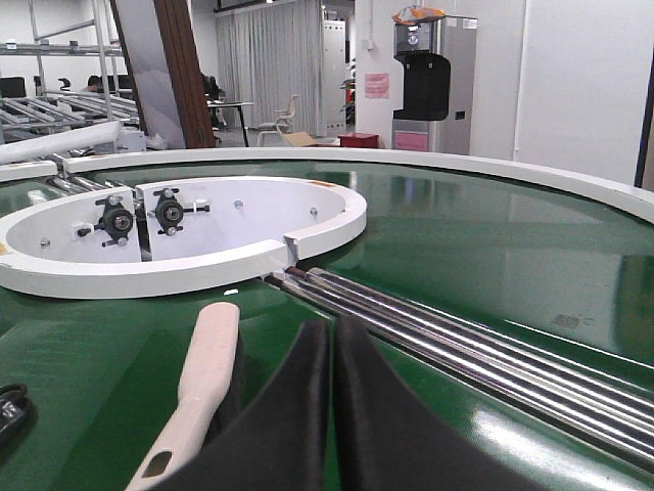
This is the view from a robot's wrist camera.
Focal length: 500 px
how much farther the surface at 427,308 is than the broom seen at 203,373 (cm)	22.5
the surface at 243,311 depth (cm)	58.8
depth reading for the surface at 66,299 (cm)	62.1
